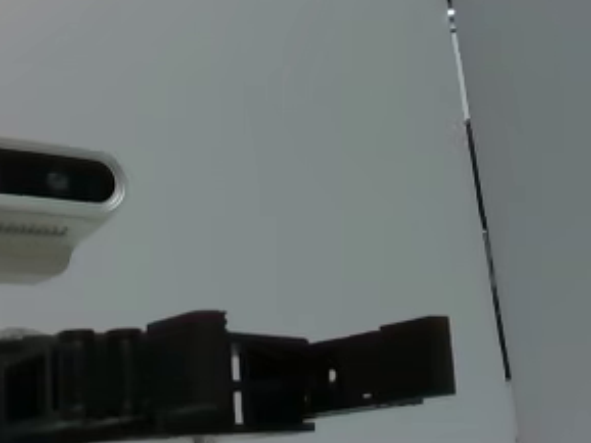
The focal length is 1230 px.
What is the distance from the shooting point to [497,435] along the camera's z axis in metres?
0.94

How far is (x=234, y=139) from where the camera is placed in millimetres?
884

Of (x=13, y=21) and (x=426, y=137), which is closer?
(x=13, y=21)

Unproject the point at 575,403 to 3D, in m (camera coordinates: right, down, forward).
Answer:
(0.198, 0.129, 0.870)

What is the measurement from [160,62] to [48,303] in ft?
0.60

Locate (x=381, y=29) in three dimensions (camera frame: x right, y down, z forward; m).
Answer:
(0.064, -0.145, 0.924)

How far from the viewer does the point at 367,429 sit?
35.58 inches

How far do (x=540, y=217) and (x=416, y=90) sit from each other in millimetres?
139

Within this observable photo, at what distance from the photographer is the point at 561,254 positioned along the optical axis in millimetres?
858

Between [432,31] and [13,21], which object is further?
[432,31]

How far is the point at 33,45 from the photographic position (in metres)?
0.84

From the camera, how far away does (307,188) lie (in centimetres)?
89.9

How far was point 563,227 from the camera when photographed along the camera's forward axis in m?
0.85

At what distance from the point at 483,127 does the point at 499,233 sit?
0.266ft

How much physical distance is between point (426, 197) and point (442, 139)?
0.152ft

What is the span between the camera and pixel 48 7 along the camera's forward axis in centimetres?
84.8

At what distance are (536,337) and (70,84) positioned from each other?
1.239 ft

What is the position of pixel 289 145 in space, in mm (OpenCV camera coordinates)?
(-5, -55, 896)

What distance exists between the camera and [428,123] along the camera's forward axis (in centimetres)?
93.2

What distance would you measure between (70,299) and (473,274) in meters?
0.30
